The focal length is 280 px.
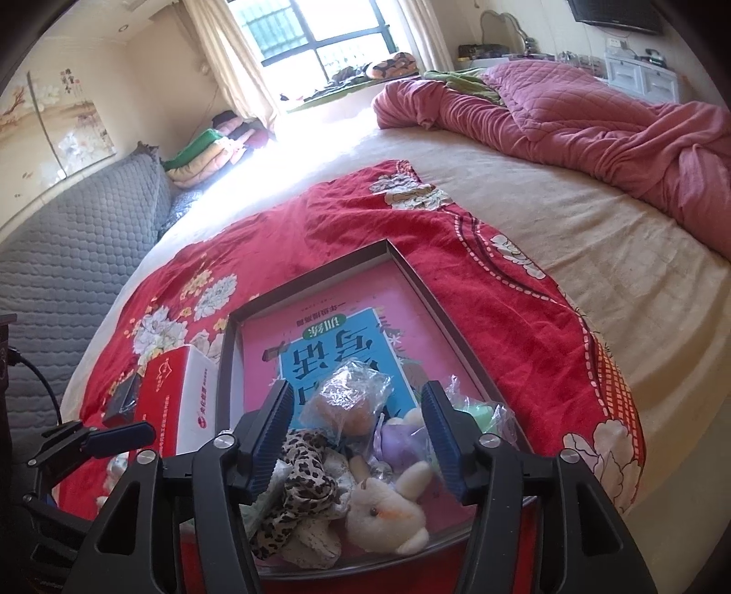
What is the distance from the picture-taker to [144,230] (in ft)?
3.593

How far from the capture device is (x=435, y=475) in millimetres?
142

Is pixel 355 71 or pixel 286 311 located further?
pixel 355 71

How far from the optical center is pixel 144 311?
21.89 inches

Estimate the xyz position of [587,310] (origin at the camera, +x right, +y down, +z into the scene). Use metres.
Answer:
(0.212, -0.002, 0.201)

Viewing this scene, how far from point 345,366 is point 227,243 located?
516mm

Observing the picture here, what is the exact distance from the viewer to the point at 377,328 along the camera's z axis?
276 mm

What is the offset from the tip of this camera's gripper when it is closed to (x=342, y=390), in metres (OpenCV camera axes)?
(-0.014, 0.018, 0.063)

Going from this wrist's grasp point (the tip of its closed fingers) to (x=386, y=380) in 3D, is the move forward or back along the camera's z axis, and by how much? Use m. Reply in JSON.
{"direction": "forward", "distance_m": 0.084}

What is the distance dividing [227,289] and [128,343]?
0.322m

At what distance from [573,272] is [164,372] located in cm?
42.4

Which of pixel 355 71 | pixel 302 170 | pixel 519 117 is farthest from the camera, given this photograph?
pixel 355 71

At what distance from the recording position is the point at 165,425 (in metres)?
0.174

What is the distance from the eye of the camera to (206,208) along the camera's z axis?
1061 millimetres

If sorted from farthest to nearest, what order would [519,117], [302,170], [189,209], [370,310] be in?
[189,209]
[302,170]
[519,117]
[370,310]

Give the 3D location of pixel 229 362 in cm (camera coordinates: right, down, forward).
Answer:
(-14.7, 5.5, 29.2)

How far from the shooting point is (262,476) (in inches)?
3.01

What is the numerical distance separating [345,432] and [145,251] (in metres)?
1.425

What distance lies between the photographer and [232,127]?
1.803 meters

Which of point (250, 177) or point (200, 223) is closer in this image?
point (200, 223)

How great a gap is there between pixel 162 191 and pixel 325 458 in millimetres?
1878

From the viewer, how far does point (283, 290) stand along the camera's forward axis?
34.0 cm

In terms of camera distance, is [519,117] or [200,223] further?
[200,223]

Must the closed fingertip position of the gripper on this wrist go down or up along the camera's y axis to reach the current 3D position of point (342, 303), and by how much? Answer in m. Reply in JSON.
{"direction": "up", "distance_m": 0.047}

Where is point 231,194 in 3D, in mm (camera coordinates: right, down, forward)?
(-533, -491, 1015)

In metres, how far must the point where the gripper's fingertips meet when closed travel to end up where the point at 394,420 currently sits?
0.068

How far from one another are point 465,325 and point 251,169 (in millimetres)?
1459
